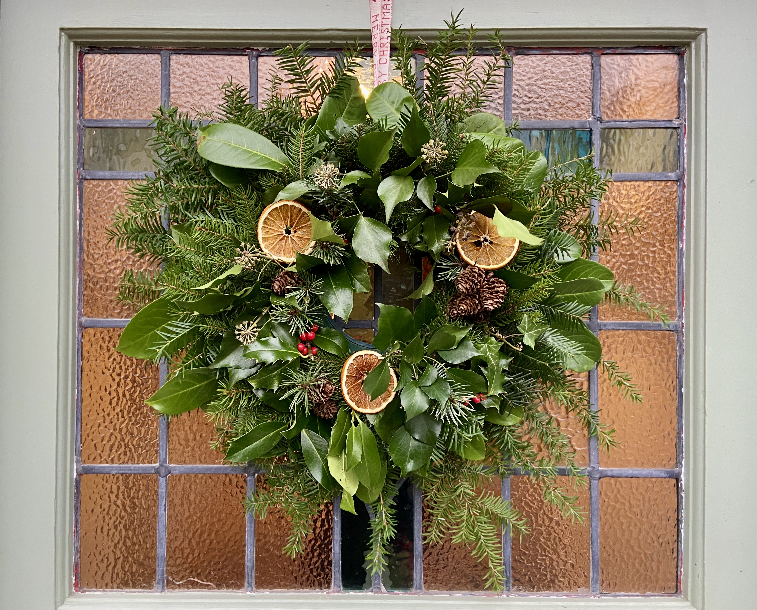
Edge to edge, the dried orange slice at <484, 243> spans 5 centimetres.
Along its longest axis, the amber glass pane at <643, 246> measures 15 centimetres.
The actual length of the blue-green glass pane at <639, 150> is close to 8 centimetres.
